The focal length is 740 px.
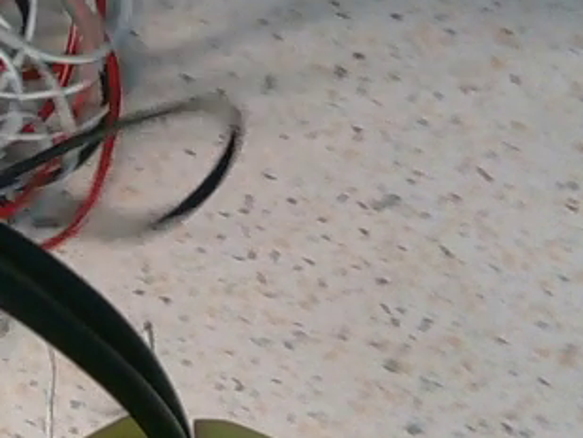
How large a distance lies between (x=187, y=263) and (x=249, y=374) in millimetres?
36

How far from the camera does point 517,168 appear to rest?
20.4cm

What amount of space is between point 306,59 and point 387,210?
0.158ft

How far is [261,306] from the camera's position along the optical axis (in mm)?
213

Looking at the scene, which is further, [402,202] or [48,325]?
[402,202]

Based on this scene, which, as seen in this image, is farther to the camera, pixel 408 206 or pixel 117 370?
pixel 408 206

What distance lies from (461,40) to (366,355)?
8.9 centimetres

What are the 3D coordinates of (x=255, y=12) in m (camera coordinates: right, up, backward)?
(-0.010, 0.060, -0.213)

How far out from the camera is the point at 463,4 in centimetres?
20.5

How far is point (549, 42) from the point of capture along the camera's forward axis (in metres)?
0.203

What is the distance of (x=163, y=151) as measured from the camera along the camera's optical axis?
217 mm

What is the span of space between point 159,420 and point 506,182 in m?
0.151

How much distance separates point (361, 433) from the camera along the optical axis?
210 mm

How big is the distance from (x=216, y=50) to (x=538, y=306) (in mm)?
112

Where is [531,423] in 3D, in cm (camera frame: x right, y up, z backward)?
(6.1, -5.3, -20.4)

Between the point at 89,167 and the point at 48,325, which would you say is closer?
the point at 48,325

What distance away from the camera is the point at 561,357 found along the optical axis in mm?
203

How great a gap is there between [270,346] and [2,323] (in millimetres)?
85

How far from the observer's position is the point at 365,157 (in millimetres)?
209

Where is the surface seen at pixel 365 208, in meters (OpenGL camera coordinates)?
(0.020, 0.003, -0.209)

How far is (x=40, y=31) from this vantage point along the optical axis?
0.216 metres
